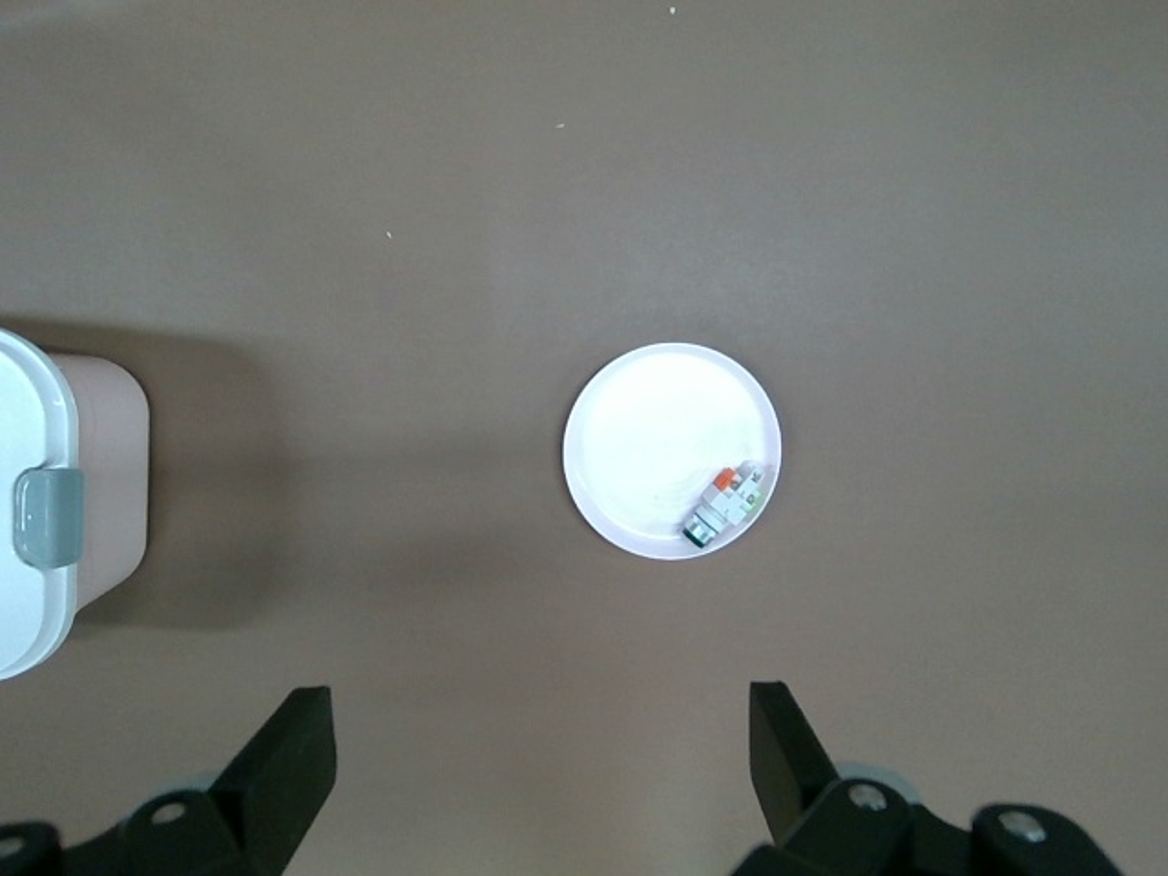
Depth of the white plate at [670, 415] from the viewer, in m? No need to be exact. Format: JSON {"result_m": 0.61}
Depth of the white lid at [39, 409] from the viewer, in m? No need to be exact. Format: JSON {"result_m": 0.45}
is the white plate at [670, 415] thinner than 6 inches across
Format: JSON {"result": false}
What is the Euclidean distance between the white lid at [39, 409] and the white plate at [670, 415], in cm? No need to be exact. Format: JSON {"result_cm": 45}
